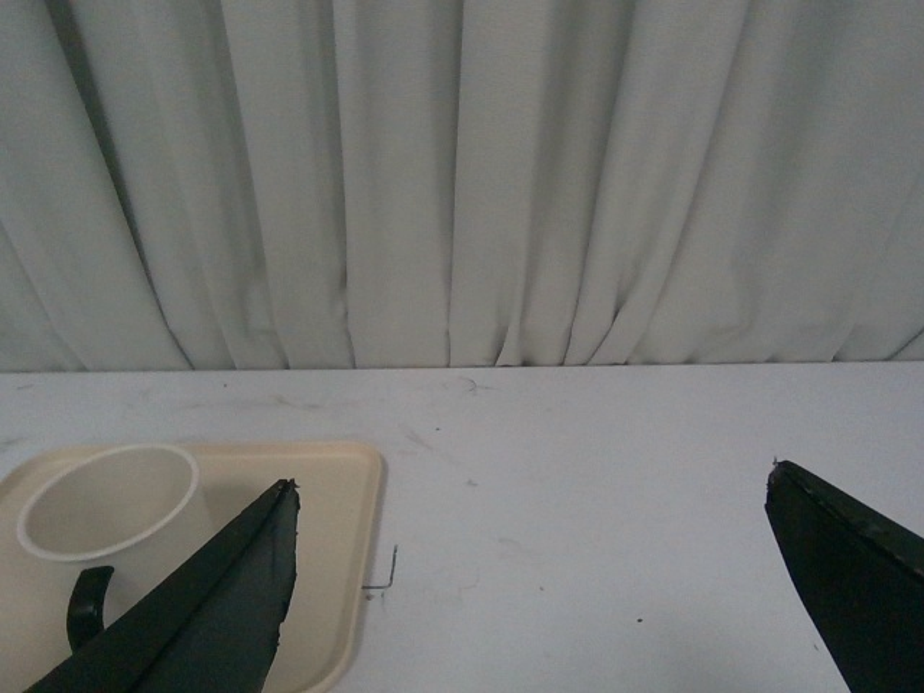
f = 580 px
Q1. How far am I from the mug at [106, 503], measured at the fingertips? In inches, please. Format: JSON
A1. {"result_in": 14.5}

